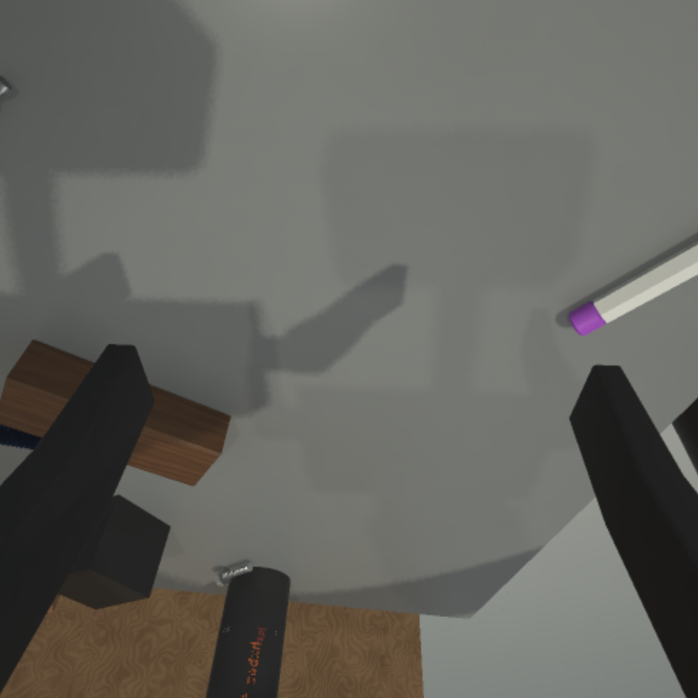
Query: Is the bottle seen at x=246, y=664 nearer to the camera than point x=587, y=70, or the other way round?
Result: point x=587, y=70
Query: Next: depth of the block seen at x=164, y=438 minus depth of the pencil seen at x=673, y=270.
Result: roughly 52 millimetres
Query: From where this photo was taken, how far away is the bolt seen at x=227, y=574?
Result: roughly 362 millimetres
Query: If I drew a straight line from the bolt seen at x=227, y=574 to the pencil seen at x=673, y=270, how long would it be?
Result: roughly 326 millimetres
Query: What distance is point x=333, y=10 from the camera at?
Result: roughly 133 millimetres
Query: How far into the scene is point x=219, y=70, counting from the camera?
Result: roughly 144 millimetres
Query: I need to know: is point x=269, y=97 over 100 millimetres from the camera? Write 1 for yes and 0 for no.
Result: 1
